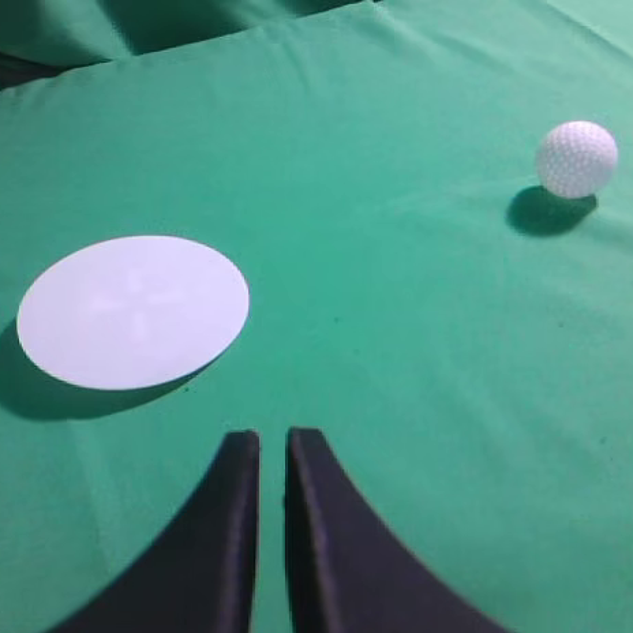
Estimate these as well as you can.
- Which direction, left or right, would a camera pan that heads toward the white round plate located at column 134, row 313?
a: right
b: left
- b
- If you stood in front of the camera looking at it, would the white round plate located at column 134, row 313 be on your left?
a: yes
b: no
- b
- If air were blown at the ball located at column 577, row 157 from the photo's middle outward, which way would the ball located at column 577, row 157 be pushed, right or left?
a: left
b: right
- b
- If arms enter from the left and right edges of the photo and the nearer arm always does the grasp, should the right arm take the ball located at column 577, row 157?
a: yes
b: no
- a
